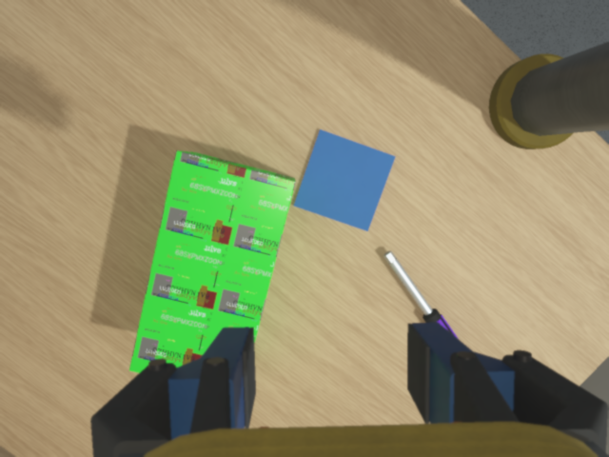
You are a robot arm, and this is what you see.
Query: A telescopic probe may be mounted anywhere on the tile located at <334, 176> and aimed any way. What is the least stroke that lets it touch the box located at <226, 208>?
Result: about 0.6 cm
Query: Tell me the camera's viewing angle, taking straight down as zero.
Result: about 9 deg
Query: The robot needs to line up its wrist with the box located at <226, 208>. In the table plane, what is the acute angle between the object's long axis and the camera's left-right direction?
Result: about 76 deg
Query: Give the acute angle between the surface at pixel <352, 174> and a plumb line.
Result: about 90 deg
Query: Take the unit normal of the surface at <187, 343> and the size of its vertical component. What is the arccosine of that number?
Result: about 0 deg
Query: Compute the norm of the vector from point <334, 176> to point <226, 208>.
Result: about 12.6 cm
